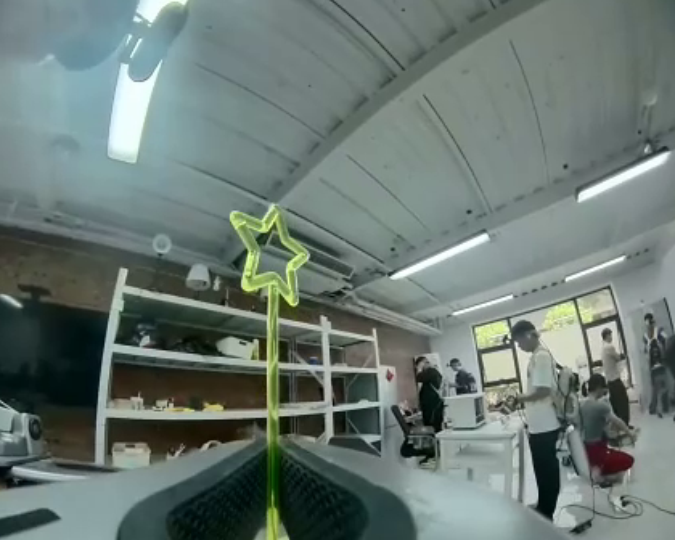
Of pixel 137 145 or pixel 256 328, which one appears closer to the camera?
pixel 137 145

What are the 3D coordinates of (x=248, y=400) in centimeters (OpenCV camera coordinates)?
(-96.8, 148.9, 235.3)

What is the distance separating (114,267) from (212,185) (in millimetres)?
1330

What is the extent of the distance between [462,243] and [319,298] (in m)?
2.111

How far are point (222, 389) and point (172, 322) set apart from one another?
923 millimetres

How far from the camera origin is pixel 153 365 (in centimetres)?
173.5

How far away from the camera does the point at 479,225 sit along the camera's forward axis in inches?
121.20

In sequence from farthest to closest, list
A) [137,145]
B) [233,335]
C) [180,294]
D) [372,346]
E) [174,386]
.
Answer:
[372,346], [233,335], [180,294], [174,386], [137,145]

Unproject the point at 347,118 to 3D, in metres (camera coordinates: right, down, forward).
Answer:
(0.123, -1.156, 1.798)

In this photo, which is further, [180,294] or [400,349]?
[400,349]

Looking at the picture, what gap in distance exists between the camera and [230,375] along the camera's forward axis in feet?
7.594

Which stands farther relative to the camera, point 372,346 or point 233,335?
point 372,346

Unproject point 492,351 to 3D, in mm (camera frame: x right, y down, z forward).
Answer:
(3943, 1825, 5637)

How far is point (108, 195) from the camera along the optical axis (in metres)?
1.734

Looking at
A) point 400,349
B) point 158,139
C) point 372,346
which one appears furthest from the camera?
point 400,349

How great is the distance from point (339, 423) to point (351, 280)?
7.578ft

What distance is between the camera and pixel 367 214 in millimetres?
2853

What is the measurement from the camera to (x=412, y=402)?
204.06 inches

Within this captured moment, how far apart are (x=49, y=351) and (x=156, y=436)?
123.3 centimetres

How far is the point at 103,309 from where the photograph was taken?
1.585 m

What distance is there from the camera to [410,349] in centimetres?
590.0

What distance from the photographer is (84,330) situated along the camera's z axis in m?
1.109

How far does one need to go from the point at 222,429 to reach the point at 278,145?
2770mm
